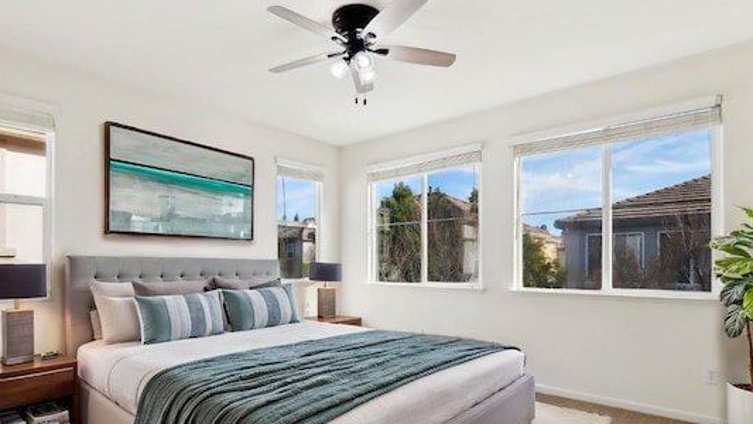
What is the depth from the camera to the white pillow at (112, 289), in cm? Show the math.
Edges: (89, 288), (134, 290)
Physical size parallel to the image plane ≈ 34.6 cm
Apparent size = sqrt((134 - 89)^2 + (290 - 288)^2) = 45 px
Focal length ≈ 430 px
Depth = focal length * physical size / apparent size = 430 * 34.6 / 45 = 330.6 cm
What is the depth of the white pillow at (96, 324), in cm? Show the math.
Edges: (92, 308), (98, 340)
Physical size parallel to the image plane ≈ 25.1 cm
Apparent size = sqrt((98 - 92)^2 + (340 - 308)^2) = 33 px
Depth = focal length * physical size / apparent size = 430 * 25.1 / 33 = 327.1 cm
